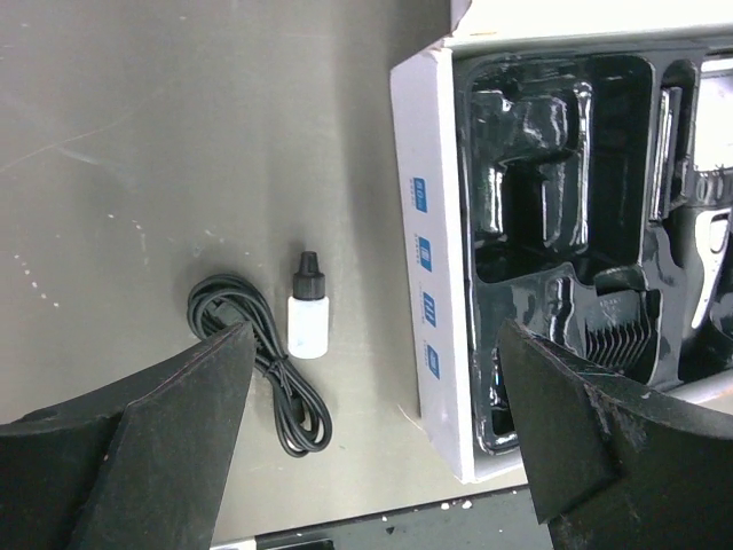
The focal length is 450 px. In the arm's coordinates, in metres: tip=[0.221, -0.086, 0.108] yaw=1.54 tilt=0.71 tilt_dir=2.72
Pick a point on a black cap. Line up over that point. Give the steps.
Black cap: pixel (309, 281)
Going straight down, the gripper lands at: (325, 279)
Error right in the picture ≈ -0.008 m
Error up in the picture ≈ 0.000 m
Picture right, in the arm's axes = (cos(yaw), sin(yaw)) = (cos(1.54), sin(1.54)) = (0.031, 1.000)
Picture up, in the arm's axes = (-sin(yaw), cos(yaw)) = (-1.000, 0.031)
Move = error right · picture right + error up · picture up = -0.008 · (0.031, 1.000) + 0.000 · (-1.000, 0.031) = (0.000, -0.008) m
Target = tip + move = (0.221, -0.086) + (0.000, -0.008) = (0.221, -0.094) m
Distance to move = √(0.000² + (-0.008)²) = 0.008 m
Lined up before moving (within 0.02 m)? 0.008 < 0.02, so yes
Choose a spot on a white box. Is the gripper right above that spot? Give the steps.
White box: pixel (487, 25)
Going straight down, the gripper lands at: (325, 279)
Error right in the picture ≈ 0.053 m
Error up in the picture ≈ 0.106 m
Picture right, in the arm's axes = (cos(yaw), sin(yaw)) = (cos(1.54), sin(1.54)) = (0.031, 1.000)
Picture up, in the arm's axes = (-sin(yaw), cos(yaw)) = (-1.000, 0.031)
Move = error right · picture right + error up · picture up = 0.053 · (0.031, 1.000) + 0.106 · (-1.000, 0.031) = (-0.104, 0.056) m
Target = tip + move = (0.221, -0.086) + (-0.104, 0.056) = (0.117, -0.030) m
Distance to move = √((-0.104)² + 0.056²) = 0.118 m
Lined up (within 0.02 m)? 0.118 ≥ 0.02, so no
